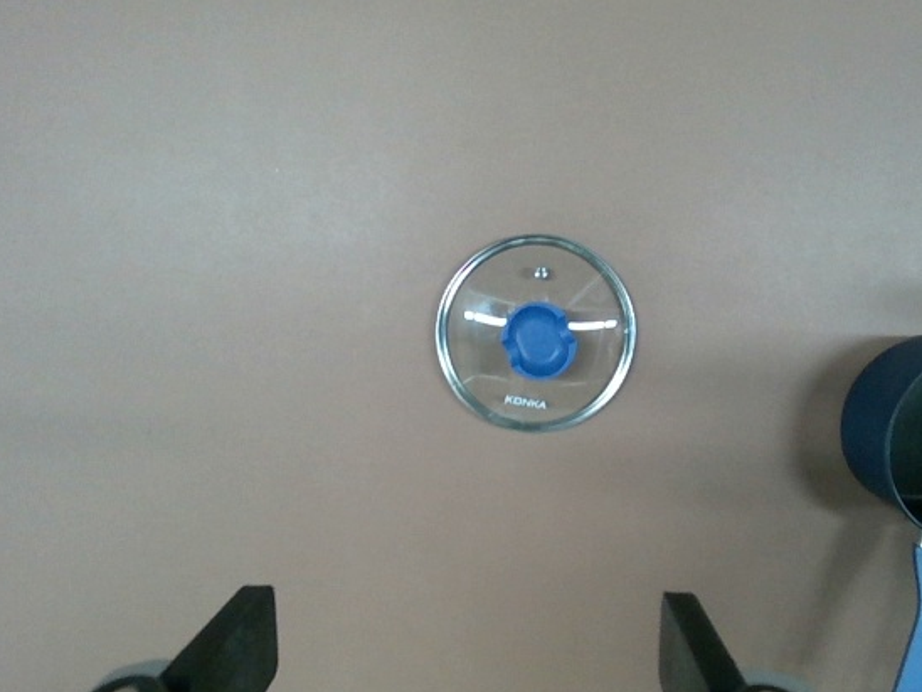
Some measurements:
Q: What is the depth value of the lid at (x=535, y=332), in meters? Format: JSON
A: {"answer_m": 0.516}
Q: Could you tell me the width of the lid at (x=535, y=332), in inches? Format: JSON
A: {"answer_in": 6.8}
